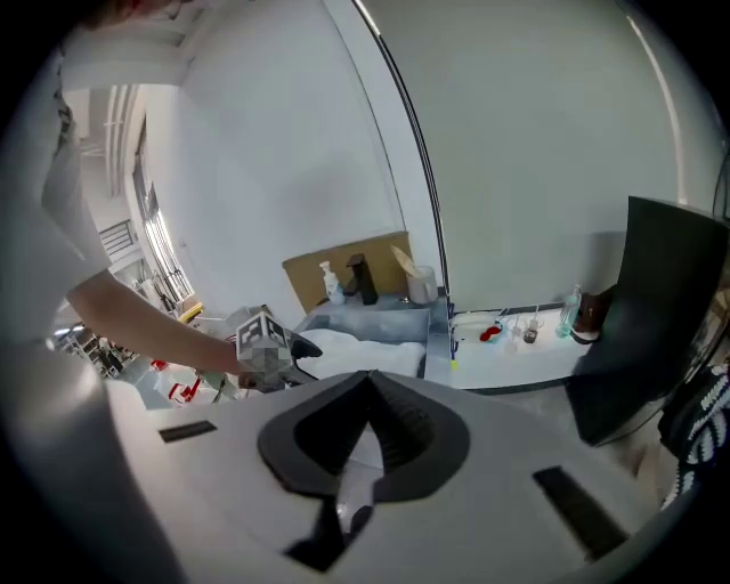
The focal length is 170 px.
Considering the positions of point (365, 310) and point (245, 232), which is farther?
point (245, 232)

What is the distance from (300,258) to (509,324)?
42.31 inches

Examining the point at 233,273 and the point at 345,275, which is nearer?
the point at 345,275

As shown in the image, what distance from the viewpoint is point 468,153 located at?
1.681 feet

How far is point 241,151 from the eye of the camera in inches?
22.65

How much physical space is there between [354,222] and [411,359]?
1.583 feet

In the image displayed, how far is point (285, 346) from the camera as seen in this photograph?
0.896ft

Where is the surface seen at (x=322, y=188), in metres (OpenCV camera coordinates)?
(-0.163, -0.364, 0.569)

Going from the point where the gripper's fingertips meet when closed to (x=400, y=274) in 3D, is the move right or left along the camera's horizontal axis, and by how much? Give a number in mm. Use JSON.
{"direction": "right", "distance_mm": 125}

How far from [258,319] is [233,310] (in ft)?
4.546

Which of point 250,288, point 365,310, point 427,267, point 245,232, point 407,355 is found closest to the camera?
point 407,355

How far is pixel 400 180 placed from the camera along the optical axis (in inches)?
18.33

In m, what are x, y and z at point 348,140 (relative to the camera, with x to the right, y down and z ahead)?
(-0.060, -0.483, 0.462)

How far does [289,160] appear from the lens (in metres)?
0.548

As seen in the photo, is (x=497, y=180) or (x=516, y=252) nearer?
(x=497, y=180)

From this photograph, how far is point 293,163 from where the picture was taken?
1.804ft

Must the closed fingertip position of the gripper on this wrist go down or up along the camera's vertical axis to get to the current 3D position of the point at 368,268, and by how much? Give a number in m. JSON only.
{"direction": "up", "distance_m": 0.118}

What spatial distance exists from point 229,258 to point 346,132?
1014 millimetres

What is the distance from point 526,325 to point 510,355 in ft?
0.570

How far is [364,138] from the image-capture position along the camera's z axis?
17.58 inches

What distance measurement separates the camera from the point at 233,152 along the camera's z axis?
0.587 m

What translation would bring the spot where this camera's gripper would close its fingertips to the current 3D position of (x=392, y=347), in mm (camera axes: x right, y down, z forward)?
(81, 114, 365)

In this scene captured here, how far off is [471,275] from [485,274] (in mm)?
66

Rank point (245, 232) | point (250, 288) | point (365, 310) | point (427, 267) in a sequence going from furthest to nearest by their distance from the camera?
1. point (250, 288)
2. point (245, 232)
3. point (365, 310)
4. point (427, 267)

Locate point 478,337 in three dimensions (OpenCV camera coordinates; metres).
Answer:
(0.508, 0.222, 0.692)

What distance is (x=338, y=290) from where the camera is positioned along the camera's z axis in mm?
617

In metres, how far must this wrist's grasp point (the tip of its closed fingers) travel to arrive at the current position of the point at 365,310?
0.464
